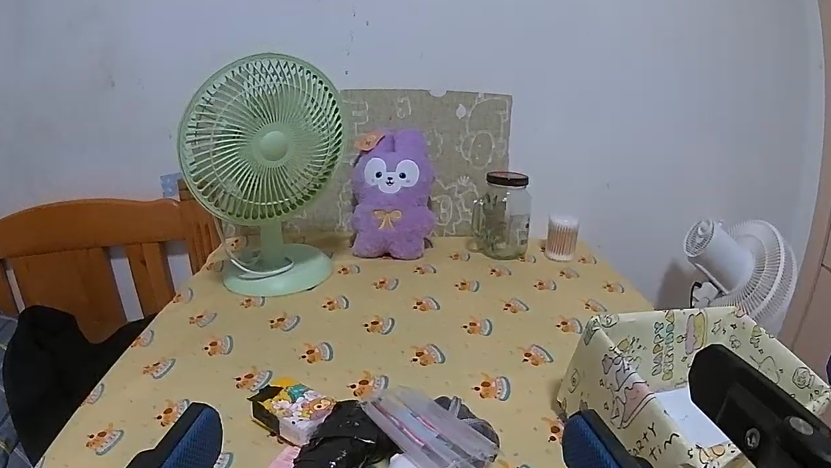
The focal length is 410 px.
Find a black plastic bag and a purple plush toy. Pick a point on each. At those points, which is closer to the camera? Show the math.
Black plastic bag: at (347, 441), depth ≈ 26.4 cm
Purple plush toy: at (391, 173), depth ≈ 66.3 cm
Depths: 26.4 < 66.3
Answer: black plastic bag
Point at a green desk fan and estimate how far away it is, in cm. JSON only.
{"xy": [262, 134], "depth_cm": 43.6}
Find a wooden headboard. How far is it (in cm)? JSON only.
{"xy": [55, 248], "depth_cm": 73.9}
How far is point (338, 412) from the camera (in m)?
0.30
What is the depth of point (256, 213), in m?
0.50
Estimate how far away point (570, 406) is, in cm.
32.1
